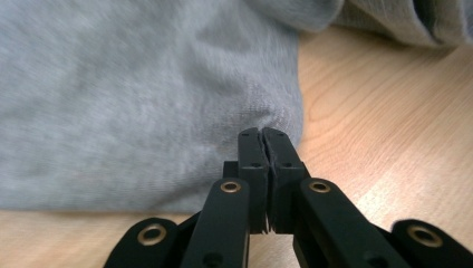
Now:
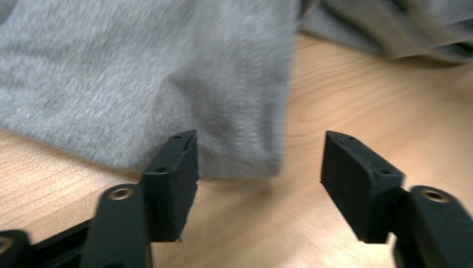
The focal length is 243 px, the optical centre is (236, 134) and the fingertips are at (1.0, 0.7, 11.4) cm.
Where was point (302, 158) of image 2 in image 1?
[320, 163]
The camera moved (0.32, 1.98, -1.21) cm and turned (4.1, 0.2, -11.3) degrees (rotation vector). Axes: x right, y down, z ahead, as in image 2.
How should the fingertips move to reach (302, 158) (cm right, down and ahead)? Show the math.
Match in image 1: (320, 163)
Lens distortion: small
With the camera's turn undone = (320, 163) rotated by (-4.1, -0.2, 11.3) degrees = (311, 197)
Disparity in y = 197 - 158 = 39 px
Pixels from centre = 197 - 134 = 63 px
Depth = (focal length · move down - pixels from centre · move ahead) / disparity = (243 · 1.98 - 63 · (-1.21)) / 39 = (481.14 - (-76.23)) / 39 = 557.37 / 39 = 14.3 cm
Right of the camera = (x - centre x) · depth / focal length = (302 - 236) · 14.3 / 243 = 3.9 cm
Down from the camera = (y - centre y) · depth / focal length = (158 - 134) · 14.3 / 243 = 1.4 cm
From the fingertips = (right, down, depth) - fingertips = (3.9, 1.4, 14.3) - (1.0, 0.7, 11.4) = (2.9, 0.7, 2.9) cm
Between the fingers? no
